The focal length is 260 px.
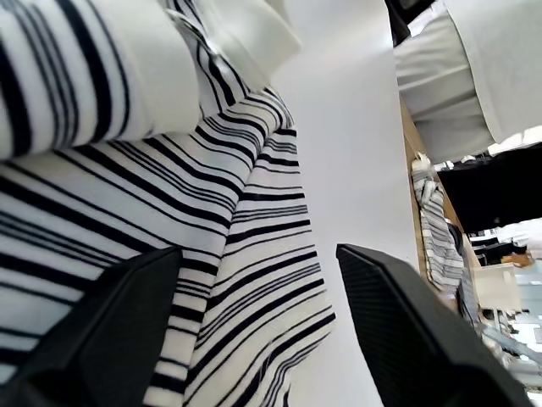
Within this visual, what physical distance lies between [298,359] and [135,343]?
0.302 feet

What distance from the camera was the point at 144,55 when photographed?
0.259ft

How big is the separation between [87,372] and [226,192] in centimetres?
7.9

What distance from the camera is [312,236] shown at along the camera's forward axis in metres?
0.162

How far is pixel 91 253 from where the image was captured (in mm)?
80

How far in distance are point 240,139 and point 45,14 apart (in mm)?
77

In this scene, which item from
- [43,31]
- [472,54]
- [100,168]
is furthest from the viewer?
[472,54]

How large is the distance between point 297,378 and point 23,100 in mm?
150

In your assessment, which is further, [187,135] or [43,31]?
[187,135]

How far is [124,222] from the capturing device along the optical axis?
88 mm

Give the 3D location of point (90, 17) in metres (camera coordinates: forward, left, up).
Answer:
(0.068, 0.048, 0.055)

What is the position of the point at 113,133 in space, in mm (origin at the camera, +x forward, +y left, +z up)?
(84, 51, 29)

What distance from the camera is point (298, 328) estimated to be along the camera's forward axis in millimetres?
136

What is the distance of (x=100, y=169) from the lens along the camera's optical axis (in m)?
0.085

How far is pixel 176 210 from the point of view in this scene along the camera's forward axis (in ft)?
0.335

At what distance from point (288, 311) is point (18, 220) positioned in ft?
0.368

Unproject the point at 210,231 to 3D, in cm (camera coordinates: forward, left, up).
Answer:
(10.8, 2.5, -0.4)

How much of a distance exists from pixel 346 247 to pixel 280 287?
5.2cm

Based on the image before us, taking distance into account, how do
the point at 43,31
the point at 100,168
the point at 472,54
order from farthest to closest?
the point at 472,54
the point at 100,168
the point at 43,31

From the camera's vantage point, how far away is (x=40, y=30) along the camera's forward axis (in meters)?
0.061

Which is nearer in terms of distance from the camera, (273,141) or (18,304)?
(18,304)

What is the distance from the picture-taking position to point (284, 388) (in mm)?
124
